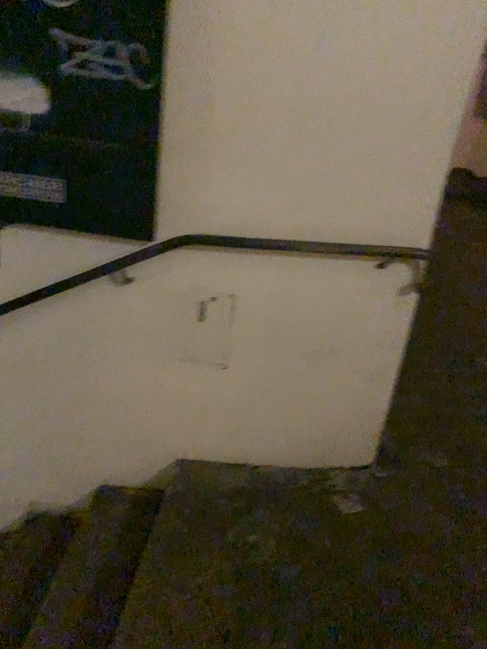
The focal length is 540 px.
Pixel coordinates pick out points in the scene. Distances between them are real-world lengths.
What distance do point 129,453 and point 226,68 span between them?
141cm

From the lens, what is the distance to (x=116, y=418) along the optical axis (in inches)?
79.1

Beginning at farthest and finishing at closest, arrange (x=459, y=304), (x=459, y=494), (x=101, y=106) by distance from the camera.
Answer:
(x=459, y=304) → (x=459, y=494) → (x=101, y=106)

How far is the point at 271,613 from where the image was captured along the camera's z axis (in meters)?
1.48

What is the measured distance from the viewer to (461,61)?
1451 mm

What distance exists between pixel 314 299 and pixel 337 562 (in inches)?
32.4

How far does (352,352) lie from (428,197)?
1.84 ft

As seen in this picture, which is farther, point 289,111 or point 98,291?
point 98,291

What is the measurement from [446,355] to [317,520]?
156 cm

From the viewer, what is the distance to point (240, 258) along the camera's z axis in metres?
1.73

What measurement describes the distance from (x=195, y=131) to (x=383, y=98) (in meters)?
0.54

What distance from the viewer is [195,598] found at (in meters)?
1.51

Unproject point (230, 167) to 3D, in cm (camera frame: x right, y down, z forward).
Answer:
(-4, -45, 161)

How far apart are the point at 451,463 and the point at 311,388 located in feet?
2.23

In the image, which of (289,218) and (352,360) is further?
(352,360)

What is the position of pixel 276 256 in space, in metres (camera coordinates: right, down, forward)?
(0.11, -0.20, 1.72)

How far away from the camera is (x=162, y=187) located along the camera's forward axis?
5.25 feet

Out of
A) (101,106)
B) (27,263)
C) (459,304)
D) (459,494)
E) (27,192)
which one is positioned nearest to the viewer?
(101,106)

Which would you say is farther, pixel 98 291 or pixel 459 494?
pixel 459 494

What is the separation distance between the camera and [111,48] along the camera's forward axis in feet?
4.72

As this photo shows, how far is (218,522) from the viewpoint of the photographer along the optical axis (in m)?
1.76

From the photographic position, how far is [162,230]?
5.50 ft

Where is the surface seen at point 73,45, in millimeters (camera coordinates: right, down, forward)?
(-453, -729, 1440)
